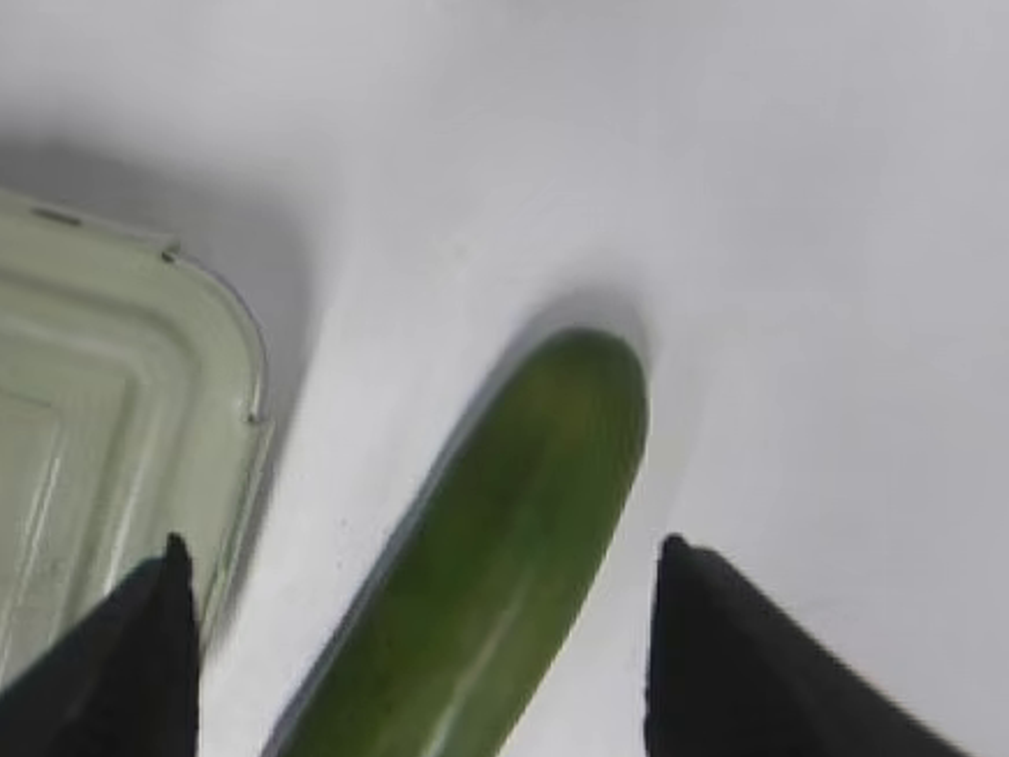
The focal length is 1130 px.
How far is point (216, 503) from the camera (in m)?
0.241
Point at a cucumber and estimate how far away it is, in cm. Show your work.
Position in the image: (452, 642)
Edge pixels: (361, 588), (532, 691)
Size in the image = sqrt((532 - 361)^2 + (691 - 588)^2) = 200 px
Real size ≈ 5.0 cm
Depth = focal length * real size / size in the image = 1130 * 5.0 / 200 = 28.2 cm
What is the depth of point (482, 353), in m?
0.294
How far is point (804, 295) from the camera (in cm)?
29.1
